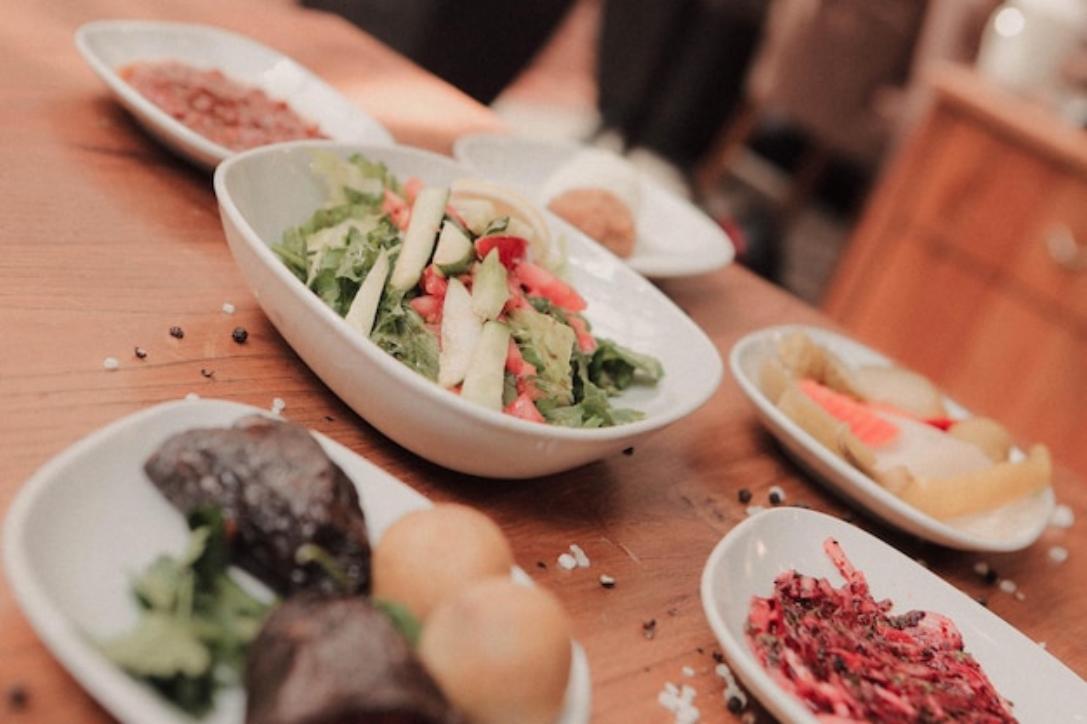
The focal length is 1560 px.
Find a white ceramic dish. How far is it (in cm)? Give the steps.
Position in the image: (421, 400)
Endpoints: (226, 233), (674, 421)
Size in the image = sqrt((674 - 226)^2 + (421 - 233)^2) = 486 px
Real size ≈ 18.7 cm
Distance = focal length * real size / size in the image = 1560 * 18.7 / 486 = 60.0 cm
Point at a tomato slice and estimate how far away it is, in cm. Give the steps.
Position in the image: (549, 287)
Endpoints: (518, 268), (584, 308)
Size in the image = sqrt((584 - 518)^2 + (308 - 268)^2) = 77 px
Real size ≈ 3.3 cm
Distance = focal length * real size / size in the image = 1560 * 3.3 / 77 = 66.9 cm
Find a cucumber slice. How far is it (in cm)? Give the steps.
Position in the image: (457, 334)
Endpoints: (452, 386), (461, 282)
Size in the image = sqrt((461 - 452)^2 + (386 - 282)^2) = 104 px
Real size ≈ 4.1 cm
Distance = focal length * real size / size in the image = 1560 * 4.1 / 104 = 61.5 cm
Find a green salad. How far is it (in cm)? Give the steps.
Position in the image: (461, 294)
Endpoints: (315, 165), (641, 412)
Size in the image = sqrt((641 - 315)^2 + (412 - 165)^2) = 409 px
Real size ≈ 16.7 cm
Distance = focal length * real size / size in the image = 1560 * 16.7 / 409 = 63.7 cm
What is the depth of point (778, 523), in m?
0.600
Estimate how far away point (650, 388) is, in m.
0.683
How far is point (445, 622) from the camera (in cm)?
46.2
